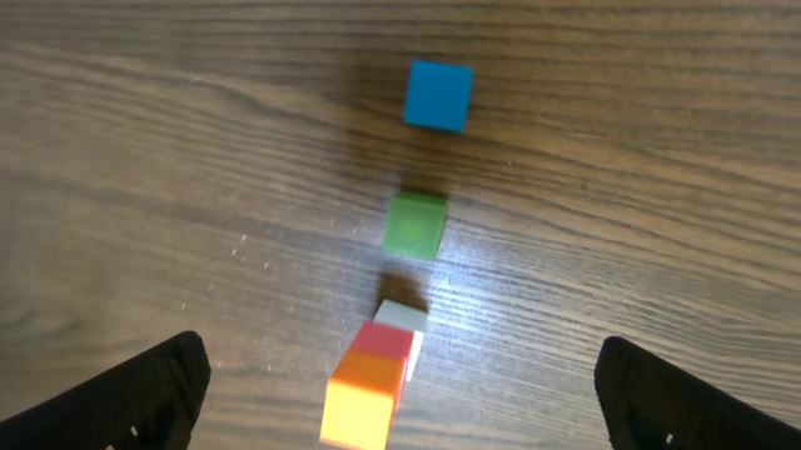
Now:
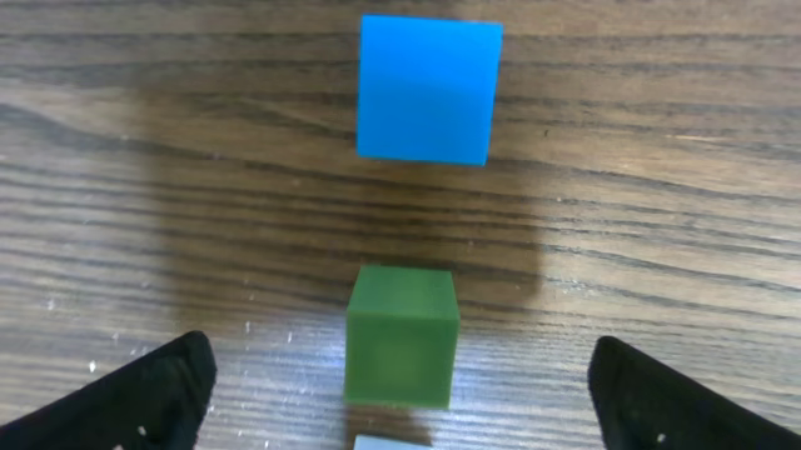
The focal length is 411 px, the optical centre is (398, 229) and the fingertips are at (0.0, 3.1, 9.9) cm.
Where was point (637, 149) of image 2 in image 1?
[554, 139]
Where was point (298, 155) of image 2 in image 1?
[375, 127]
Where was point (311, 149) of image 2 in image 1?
[382, 124]
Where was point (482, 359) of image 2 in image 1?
[462, 256]
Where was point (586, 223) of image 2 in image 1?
[526, 178]
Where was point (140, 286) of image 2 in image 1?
[279, 192]
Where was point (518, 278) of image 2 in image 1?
[486, 207]
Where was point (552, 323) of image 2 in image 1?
[504, 238]
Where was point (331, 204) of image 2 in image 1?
[388, 155]
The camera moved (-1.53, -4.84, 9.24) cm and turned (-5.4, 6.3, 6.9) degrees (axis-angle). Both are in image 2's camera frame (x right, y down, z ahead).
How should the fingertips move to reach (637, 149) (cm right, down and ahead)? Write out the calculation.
Same point in image 1: (554, 139)
Lens distortion: small
With the camera's turn undone = (554, 139) rotated by (5.4, -6.3, -6.9) degrees = (494, 86)
Parallax in x = 494 − 637 = -143 px
Pixels from centre = 494 − 398 = 96 px
Depth = (focal length × move right − pixels from centre × move ahead) / parallax = (411 × (-1.53) − 96 × 9.24) / (-143) = (-628.83 − 887.04) / (-143) = -1515.87 / (-143) = 10.6 cm
Right of the camera = (x − centre x) × depth / focal length = (637 − 398) × 10.6 / 411 = 6.2 cm
Down from the camera = (y − centre y) × depth / focal length = (149 − 229) × 10.6 / 411 = -2.1 cm
From the fingertips = (right, down, depth) − fingertips = (6.2, -2.1, 10.6) − (0.0, 3.1, 9.9) = (6.2, -5.2, 0.7) cm
Is that point where the fingertips would close? no
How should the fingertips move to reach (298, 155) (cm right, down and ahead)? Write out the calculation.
Same point in image 1: (375, 127)
Lens distortion: small
With the camera's turn undone = (375, 127) rotated by (5.4, -6.3, -6.9) degrees = (313, 90)
Parallax in y = 90 − 155 = -65 px
Pixels from centre = 90 − 229 = -139 px
Depth = (focal length × move down − pixels from centre × move ahead) / parallax = (411 × (-4.84) − (-139) × 9.24) / (-65) = (-1989.24 − (-1284.36)) / (-65) = -704.88 / (-65) = 10.8 cm
Right of the camera = (x − centre x) × depth / focal length = (298 − 398) × 10.8 / 411 = -2.6 cm
Down from the camera = (y − centre y) × depth / focal length = (155 − 229) × 10.8 / 411 = -1.9 cm
From the fingertips = (right, down, depth) − fingertips = (-2.6, -1.9, 10.8) − (0.0, 3.1, 9.9) = (-2.6, -5.0, 0.9) cm
Is that point where the fingertips would close? no
